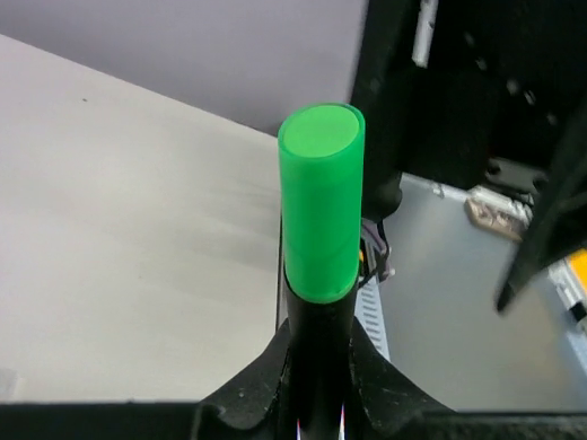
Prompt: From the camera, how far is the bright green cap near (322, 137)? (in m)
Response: ~0.078 m.

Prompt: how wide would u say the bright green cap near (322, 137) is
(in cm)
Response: ~1.5 cm.

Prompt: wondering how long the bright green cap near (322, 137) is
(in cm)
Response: ~4.0 cm.

